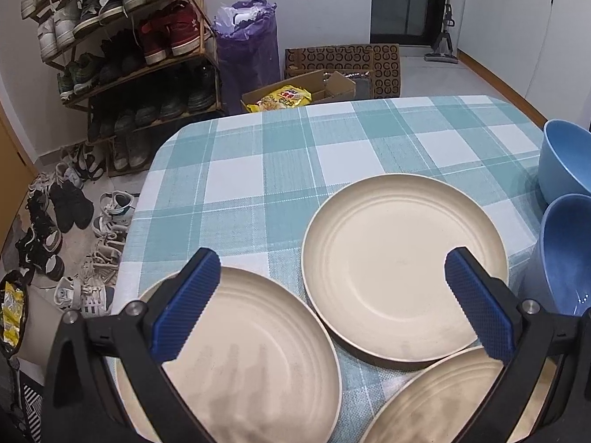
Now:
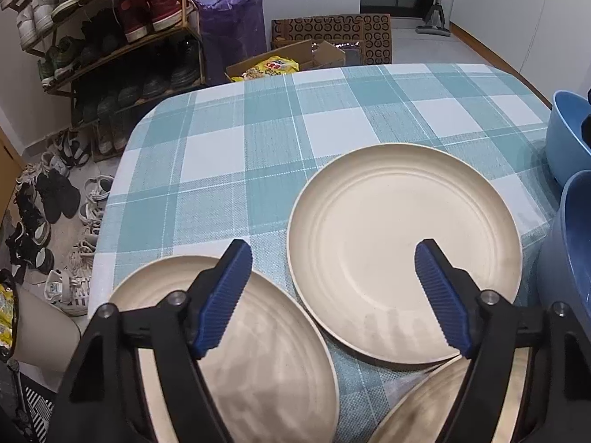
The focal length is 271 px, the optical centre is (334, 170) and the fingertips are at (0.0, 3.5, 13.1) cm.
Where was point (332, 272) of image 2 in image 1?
[340, 285]
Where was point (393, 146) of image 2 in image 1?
[395, 176]
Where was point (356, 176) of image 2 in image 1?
[362, 202]
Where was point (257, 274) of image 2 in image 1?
[276, 284]
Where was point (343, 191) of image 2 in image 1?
[351, 215]
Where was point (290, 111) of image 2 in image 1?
[304, 142]
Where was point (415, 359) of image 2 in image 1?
[410, 358]
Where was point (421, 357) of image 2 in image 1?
[415, 357]
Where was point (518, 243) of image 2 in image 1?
[505, 262]
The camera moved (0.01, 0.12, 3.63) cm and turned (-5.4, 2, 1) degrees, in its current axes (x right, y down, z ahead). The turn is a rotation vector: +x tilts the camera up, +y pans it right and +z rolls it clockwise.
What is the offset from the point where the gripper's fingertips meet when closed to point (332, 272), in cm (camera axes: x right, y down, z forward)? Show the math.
Same point in image 1: (340, 285)
Lens distortion: too large to triangulate
Depth by eye ≈ 20.2 cm
Right of the camera ≈ -0.2 cm
Down from the camera ≈ 8.0 cm
From the fingertips = (right, down, depth) - fingertips = (-0.2, 8.0, 20.2) - (0.0, 3.5, 13.1) = (-0.2, 4.5, 7.1) cm
Is that point where the fingertips would close? no
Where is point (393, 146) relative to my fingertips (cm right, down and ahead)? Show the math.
Same point in image 1: (395, 176)
Lens distortion: small
Without the rotation = (395, 176) rotated by (5.4, -2, -1) degrees = (385, 149)
Parallax in x = 385 - 393 = -8 px, too small to triangulate
Depth by eye ≈ 26.0 cm
Right of the camera = (x - centre x) · depth / focal length = (393 - 334) · 26.0 / 271 = 5.7 cm
Down from the camera = (y - centre y) · depth / focal length = (146 - 170) · 26.0 / 271 = -2.3 cm
From the fingertips = (right, down, depth) - fingertips = (5.7, -2.3, 26.0) - (0.0, 3.5, 13.1) = (5.7, -5.8, 12.9) cm
Is that point where the fingertips would close? no
